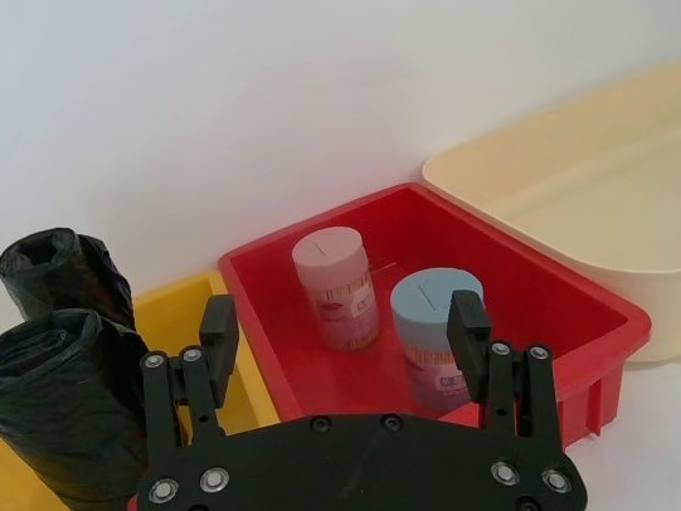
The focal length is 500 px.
> Guess how far the spot at pixel (209, 246) is from the lens. Give it in cm. Just the number.
40.7
> The garbage bag located at (64, 272) closer than the spot at pixel (0, 287)?
Yes
> In the actual world, the garbage bag located at (64, 272) is how far from the spot at pixel (129, 366) (cm)? Just the number.
8.3
> Need depth of the spot at pixel (129, 366) from the camera. Give it in cm. Just the number.
18.5
> I wonder if the spot at pixel (309, 278) is further away from the camera than the spot at pixel (30, 454).
Yes
